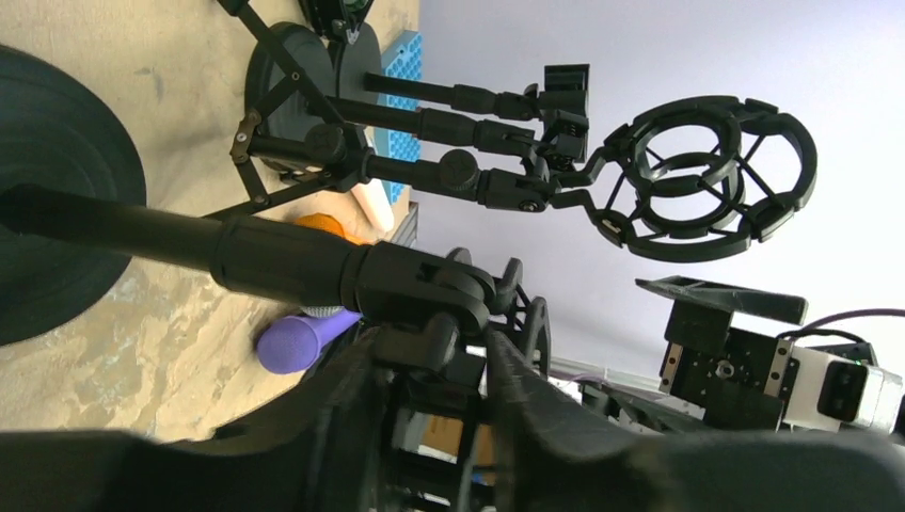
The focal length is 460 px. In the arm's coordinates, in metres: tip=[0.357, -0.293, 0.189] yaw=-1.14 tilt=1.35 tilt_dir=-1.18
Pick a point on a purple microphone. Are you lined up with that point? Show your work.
Purple microphone: pixel (294, 340)
Where the gripper would land if lowered vertically: (25, 249)
Gap right in the picture ≈ 0.084 m
Gap up in the picture ≈ -0.208 m
Picture right, in the arm's axes = (cos(yaw), sin(yaw)) = (cos(-1.14), sin(-1.14)) = (0.418, -0.909)
Picture up, in the arm's axes = (-sin(yaw), cos(yaw)) = (0.909, 0.418)
Move = gap right · picture right + gap up · picture up = 0.084 · (0.418, -0.909) + (-0.208) · (0.909, 0.418) = (-0.154, -0.163) m
New position = tip + move = (0.357, -0.293) + (-0.154, -0.163) = (0.203, -0.456) m
Distance to move = √((-0.154)² + (-0.163)²) = 0.224 m
Lined up (within 0.02 m)? 0.224 ≥ 0.02, so no
